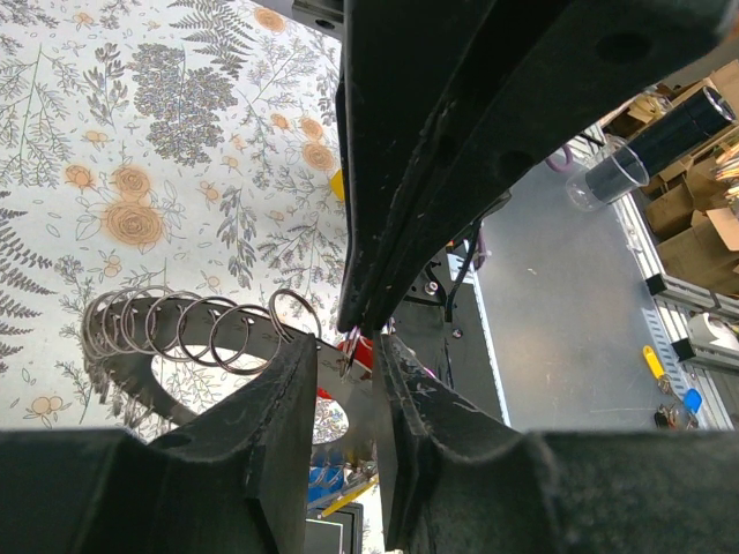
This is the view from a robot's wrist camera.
which one closer to camera, the point at x=119, y=100 or the point at x=357, y=330?
Answer:
the point at x=357, y=330
which one closer to camera, the point at x=603, y=528 or the point at x=40, y=254?
Answer:
the point at x=603, y=528
which one closer to camera, the point at x=417, y=65 or the point at x=6, y=130?
Answer:
the point at x=417, y=65
Depth reading at the point at x=274, y=158?
Answer:
50.4 centimetres
What's the spatial distance between the point at x=357, y=330 and the point at x=417, y=65?
Answer:
9.0 centimetres
